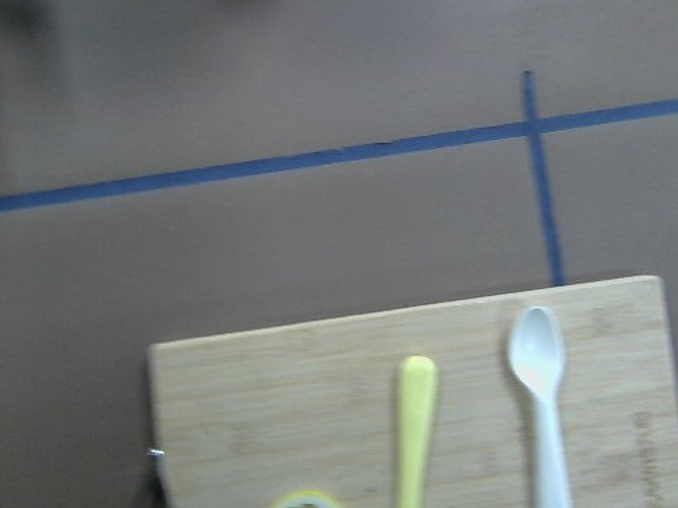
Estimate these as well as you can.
The spot at pixel (590, 439) sits forty-one centimetres from the camera.
The 3D distance between the spot at pixel (590, 439) and the spot at pixel (618, 501) comes to four centimetres.
As the crow flies, the spot at pixel (639, 72) to the spot at pixel (141, 22) is thirty-four centimetres.
Along the camera's viewing axis, the spot at pixel (597, 389) is forty-one centimetres out.
The spot at pixel (597, 389) lies at a distance from the spot at pixel (389, 264) of about fifteen centimetres.
The range from the camera to the spot at pixel (103, 421) is thirty-nine centimetres.
